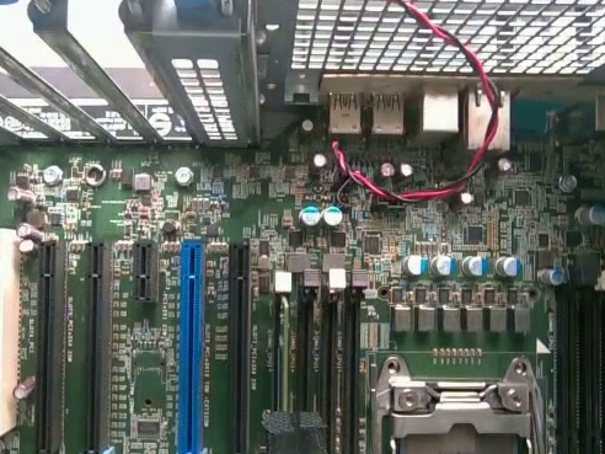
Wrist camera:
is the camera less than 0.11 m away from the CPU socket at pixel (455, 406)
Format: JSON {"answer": false}
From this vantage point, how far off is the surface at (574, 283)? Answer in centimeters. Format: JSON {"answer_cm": 21.0}
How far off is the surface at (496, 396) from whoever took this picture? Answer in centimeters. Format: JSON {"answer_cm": 21.3}
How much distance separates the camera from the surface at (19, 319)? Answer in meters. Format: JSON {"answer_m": 0.200}
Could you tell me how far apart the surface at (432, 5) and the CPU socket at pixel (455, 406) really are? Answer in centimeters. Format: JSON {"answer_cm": 15.7}
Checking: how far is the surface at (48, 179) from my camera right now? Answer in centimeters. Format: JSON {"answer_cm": 20.7}
